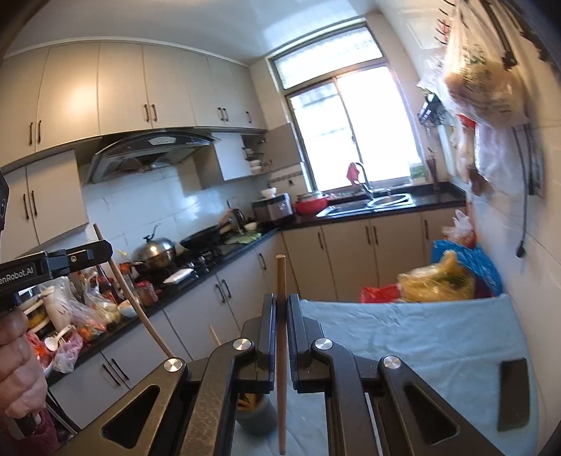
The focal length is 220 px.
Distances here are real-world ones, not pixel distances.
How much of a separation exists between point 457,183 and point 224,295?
1758 millimetres

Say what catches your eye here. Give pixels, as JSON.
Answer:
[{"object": "dark flat phone", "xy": [513, 394]}]

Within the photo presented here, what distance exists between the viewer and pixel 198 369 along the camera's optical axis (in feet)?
0.20

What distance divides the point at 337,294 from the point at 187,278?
121.3 cm

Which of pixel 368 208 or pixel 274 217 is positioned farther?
pixel 274 217

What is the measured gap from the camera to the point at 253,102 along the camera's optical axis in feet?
6.66

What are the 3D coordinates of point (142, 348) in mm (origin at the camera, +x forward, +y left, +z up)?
(760, 637, -543)

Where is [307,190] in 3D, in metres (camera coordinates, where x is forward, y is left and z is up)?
(2.196, -0.273, 0.377)

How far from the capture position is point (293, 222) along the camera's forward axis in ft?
5.87

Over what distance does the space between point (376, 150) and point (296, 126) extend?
843 millimetres

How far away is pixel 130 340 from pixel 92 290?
299 millimetres

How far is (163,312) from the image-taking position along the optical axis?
903 mm

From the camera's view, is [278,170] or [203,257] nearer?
[203,257]

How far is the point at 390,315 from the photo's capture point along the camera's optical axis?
20.41 inches

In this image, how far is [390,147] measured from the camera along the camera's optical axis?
174.5 cm

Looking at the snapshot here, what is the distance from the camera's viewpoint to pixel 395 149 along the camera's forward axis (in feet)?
5.65

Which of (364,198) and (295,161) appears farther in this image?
(295,161)

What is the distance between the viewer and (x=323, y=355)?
7.0 centimetres
